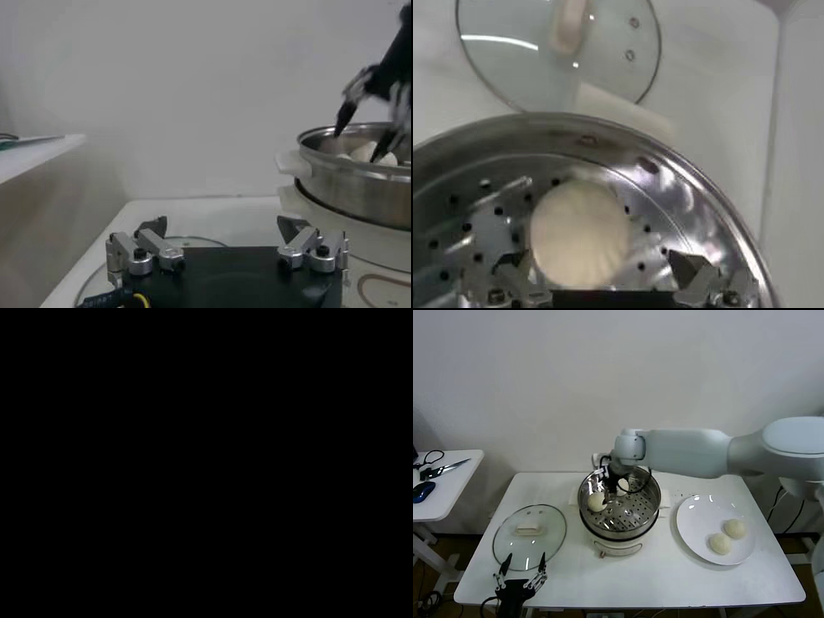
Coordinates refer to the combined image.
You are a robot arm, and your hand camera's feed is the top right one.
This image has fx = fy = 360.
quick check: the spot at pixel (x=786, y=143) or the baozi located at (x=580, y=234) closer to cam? the baozi located at (x=580, y=234)
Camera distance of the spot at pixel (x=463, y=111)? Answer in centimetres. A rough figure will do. ~41 centimetres
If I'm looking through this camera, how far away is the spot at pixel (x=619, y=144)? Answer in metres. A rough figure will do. ~0.27 metres
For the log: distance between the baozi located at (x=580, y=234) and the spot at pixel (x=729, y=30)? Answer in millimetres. ~479 millimetres
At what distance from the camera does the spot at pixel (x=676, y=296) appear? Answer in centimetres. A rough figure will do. ~16 centimetres
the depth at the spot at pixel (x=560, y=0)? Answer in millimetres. ~493 millimetres
